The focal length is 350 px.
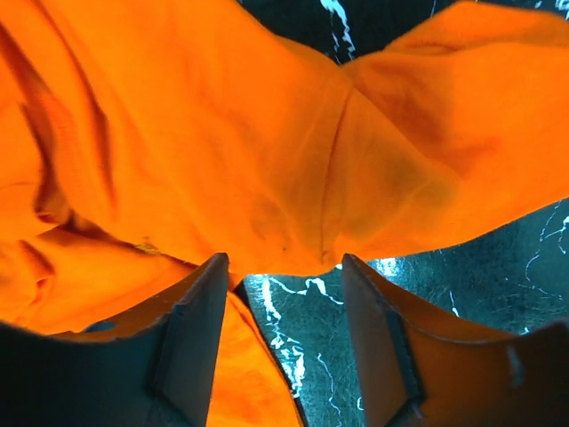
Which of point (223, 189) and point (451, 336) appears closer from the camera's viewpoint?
point (451, 336)

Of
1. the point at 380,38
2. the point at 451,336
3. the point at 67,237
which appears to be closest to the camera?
the point at 451,336

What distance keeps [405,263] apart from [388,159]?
0.231ft

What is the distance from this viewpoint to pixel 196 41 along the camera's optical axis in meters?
0.136

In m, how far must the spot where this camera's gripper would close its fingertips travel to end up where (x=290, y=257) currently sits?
0.024

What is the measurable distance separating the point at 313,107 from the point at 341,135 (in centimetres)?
1.5

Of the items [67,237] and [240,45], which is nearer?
[240,45]

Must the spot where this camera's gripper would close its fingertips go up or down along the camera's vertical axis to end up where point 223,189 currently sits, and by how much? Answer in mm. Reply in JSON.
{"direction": "up", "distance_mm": 32}

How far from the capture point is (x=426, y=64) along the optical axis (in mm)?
129

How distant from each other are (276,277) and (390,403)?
11.9cm

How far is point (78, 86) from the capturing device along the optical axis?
16.2 cm

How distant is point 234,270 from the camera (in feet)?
0.614

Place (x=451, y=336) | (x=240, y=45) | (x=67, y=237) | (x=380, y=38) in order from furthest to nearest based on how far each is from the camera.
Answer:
1. (x=67, y=237)
2. (x=380, y=38)
3. (x=240, y=45)
4. (x=451, y=336)

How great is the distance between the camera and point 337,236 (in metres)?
0.160

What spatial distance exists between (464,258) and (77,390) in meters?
0.172

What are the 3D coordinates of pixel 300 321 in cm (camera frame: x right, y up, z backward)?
(0.8, -6.1, -20.5)

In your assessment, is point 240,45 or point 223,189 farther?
point 223,189

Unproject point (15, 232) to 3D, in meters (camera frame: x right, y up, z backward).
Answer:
(-0.140, -0.008, -0.177)

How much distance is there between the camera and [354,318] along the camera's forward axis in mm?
129

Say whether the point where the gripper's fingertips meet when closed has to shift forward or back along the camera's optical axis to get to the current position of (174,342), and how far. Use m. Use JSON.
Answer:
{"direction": "back", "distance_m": 0.067}

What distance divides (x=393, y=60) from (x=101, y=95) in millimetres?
130

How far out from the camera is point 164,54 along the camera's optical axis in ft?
0.460

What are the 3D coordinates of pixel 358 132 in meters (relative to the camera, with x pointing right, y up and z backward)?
(0.027, 0.032, -0.132)

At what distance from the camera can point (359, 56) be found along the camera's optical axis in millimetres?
154

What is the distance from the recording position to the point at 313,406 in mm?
224

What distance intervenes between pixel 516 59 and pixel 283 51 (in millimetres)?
85

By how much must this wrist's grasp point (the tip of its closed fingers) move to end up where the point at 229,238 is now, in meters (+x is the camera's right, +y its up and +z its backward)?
(-0.027, 0.009, -0.024)
